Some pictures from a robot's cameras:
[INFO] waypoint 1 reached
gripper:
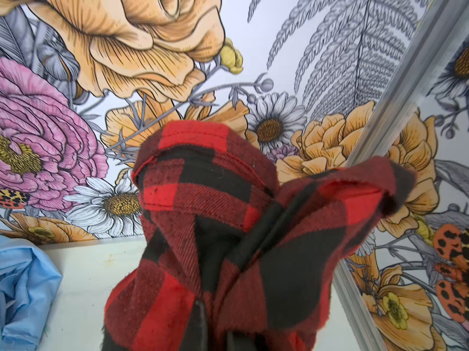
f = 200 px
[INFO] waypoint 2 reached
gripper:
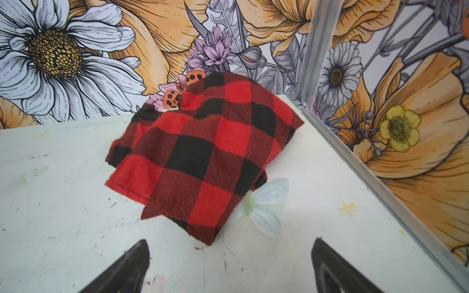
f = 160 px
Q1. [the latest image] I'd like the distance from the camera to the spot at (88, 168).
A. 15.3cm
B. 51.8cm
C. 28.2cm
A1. C.

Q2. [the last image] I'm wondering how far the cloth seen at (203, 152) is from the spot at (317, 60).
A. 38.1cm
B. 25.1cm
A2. A.

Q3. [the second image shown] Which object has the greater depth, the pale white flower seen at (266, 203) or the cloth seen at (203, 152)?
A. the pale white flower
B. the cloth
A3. A.

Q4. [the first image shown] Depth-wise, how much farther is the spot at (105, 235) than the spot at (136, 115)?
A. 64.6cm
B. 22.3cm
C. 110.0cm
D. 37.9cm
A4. B.

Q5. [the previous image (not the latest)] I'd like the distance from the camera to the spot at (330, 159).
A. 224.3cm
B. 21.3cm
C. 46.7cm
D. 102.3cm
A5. C.

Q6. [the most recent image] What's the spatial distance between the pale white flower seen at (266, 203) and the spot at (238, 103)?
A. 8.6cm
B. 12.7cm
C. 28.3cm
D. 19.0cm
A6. B.

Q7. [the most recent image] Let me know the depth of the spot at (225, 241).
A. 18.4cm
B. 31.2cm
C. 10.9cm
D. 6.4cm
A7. A.

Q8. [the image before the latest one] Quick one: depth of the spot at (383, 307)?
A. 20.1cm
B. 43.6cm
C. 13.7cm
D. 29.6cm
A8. B.

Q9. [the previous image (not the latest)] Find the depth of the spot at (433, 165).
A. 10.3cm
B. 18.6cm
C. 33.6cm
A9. C.

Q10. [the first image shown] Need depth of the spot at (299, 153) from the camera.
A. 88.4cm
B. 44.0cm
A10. B.

